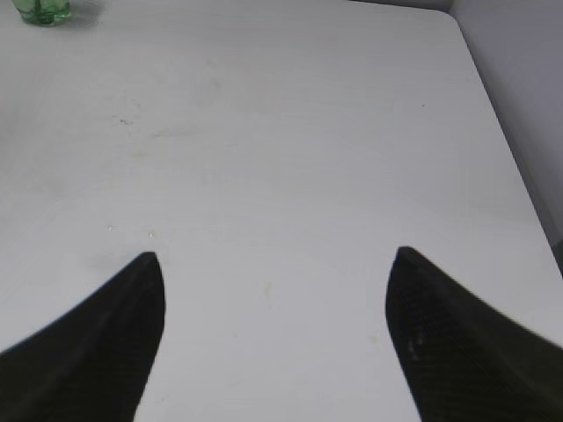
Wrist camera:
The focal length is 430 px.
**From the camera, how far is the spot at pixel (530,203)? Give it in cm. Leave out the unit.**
41.8

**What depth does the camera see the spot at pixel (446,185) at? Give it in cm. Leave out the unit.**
42.3

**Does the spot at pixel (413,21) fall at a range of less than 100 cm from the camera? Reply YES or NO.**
YES

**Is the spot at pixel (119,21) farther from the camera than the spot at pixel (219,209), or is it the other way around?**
spot at pixel (119,21)

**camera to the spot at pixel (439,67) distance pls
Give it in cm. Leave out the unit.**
54.0

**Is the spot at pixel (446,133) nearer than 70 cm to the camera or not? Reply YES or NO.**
YES

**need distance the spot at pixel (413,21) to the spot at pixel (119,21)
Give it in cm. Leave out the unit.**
38.8

